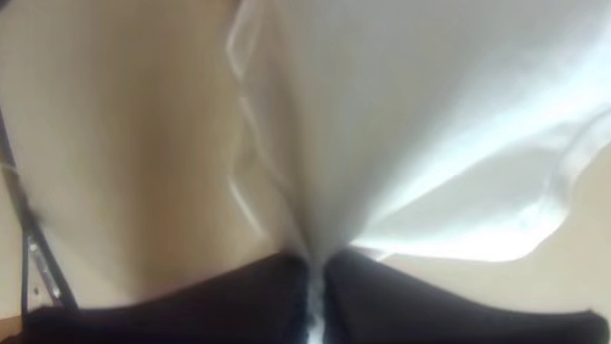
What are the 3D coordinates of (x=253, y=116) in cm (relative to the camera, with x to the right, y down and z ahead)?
(-2.9, -3.1, 22.9)

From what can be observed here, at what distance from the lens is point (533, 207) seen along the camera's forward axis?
0.222m

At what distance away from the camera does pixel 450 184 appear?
22.6 centimetres

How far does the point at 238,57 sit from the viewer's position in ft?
0.766

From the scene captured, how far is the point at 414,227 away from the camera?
22.7cm

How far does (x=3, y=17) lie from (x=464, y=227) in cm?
36.3

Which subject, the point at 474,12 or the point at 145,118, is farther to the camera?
the point at 145,118

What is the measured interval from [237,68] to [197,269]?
0.128 meters

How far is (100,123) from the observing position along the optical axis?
251 millimetres

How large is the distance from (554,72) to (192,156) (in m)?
0.222

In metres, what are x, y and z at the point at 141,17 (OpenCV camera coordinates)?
(-0.106, -0.097, 0.239)

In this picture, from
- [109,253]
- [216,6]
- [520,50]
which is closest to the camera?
[520,50]

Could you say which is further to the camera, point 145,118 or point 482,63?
point 145,118

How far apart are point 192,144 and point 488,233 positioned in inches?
7.24

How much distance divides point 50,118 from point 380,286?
0.902 ft

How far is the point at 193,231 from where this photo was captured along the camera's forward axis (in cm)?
25.4

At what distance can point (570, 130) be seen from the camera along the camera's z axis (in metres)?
0.216

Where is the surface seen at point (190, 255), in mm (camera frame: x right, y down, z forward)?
(-74, 54, 257)

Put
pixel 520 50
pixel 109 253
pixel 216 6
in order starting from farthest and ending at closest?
pixel 109 253, pixel 216 6, pixel 520 50

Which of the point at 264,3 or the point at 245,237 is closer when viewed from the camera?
the point at 264,3

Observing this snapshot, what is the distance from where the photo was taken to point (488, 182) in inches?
8.79

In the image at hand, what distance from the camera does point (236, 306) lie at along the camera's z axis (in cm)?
5.8

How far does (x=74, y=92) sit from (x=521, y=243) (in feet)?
1.008
